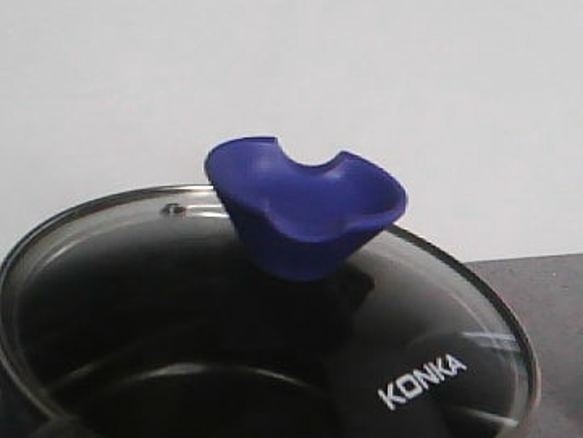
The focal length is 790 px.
Query: Which is nearer in depth, the surface at (448, 102) or the blue knob at pixel (304, 202)?
Result: blue knob at pixel (304, 202)
Query: does the surface at (383, 165) sit further than 20 cm away from the lens
Result: yes
Query: How far off is the surface at (343, 60) from whoever took this picture, in cm? Digits only.
Result: 52.4
Query: Determine whether the surface at (134, 84) is located at a distance greater than 100 cm from the camera.
Result: no
Query: How far is the surface at (130, 173) from me, looking through this camera, in cm? Digits only.
Result: 49.5
Query: Is distance camera to the surface at (44, 206) smaller than 90 cm?
Result: yes
Query: What distance separates the surface at (105, 175) from the camera, in cm? Digits only.
Result: 48.8
